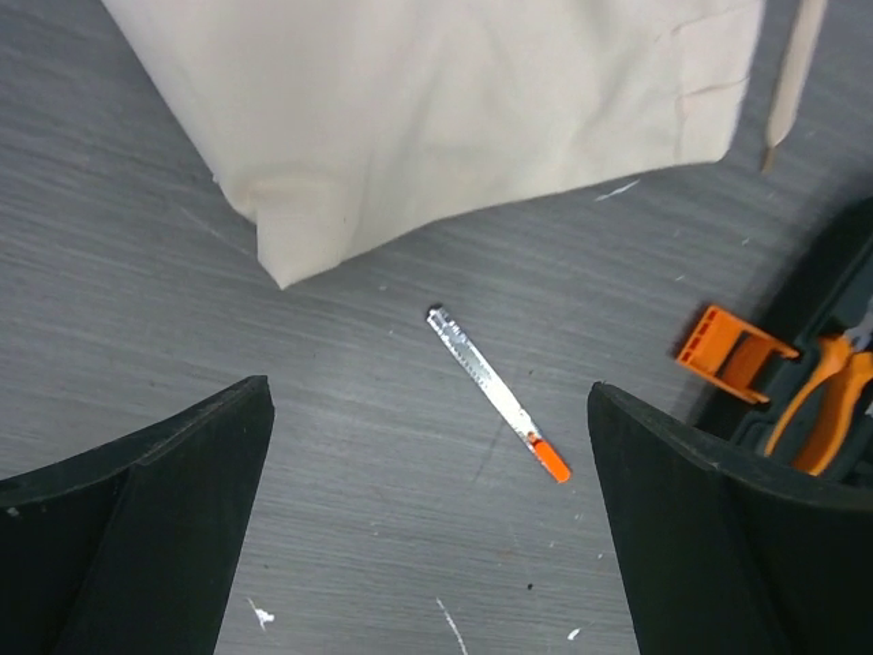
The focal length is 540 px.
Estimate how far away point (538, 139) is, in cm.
23.8
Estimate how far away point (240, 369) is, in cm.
25.3
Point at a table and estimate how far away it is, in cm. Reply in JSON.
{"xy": [165, 343], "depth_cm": 24.3}
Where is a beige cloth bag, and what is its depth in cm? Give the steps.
Pixel: (411, 111)
Edge pixels: (195, 144), (729, 144)
Size in pixels = 729 − 195 = 534 px
True size ≈ 23.4 cm
Depth = focal length × true size ÷ size in pixels = 540 × 23.4 ÷ 534 = 23.7 cm
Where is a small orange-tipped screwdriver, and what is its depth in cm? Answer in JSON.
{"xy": [494, 393], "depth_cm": 28.1}
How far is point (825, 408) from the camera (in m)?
0.30
